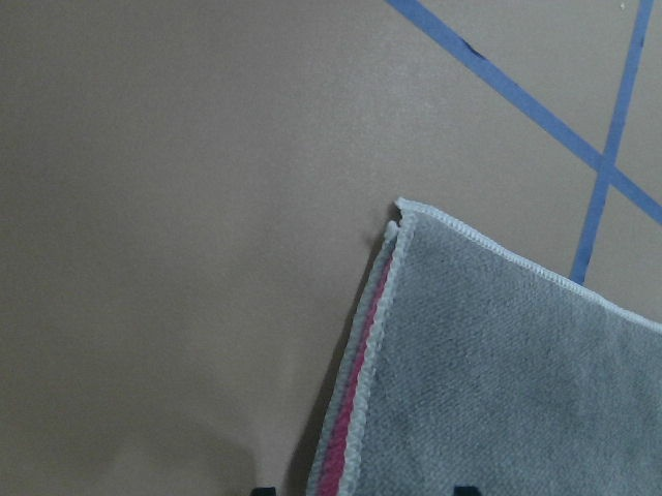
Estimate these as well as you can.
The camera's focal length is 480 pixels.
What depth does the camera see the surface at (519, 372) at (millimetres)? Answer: 204
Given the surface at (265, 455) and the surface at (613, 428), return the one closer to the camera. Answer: surface at (265, 455)
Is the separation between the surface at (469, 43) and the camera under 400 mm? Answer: Yep.
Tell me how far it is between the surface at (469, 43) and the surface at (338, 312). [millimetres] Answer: 131
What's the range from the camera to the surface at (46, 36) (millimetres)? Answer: 138
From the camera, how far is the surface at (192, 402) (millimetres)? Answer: 151
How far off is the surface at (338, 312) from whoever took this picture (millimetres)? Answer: 173
